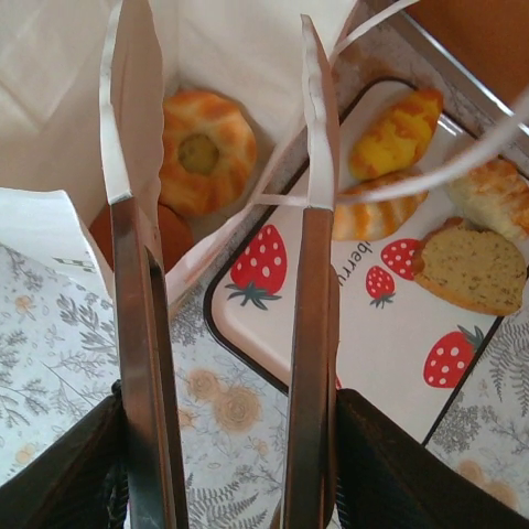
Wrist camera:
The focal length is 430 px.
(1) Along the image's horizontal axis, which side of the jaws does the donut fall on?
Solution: Left.
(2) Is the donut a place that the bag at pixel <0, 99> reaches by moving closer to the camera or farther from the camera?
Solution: Farther.
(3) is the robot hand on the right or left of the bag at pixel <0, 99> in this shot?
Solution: Right.
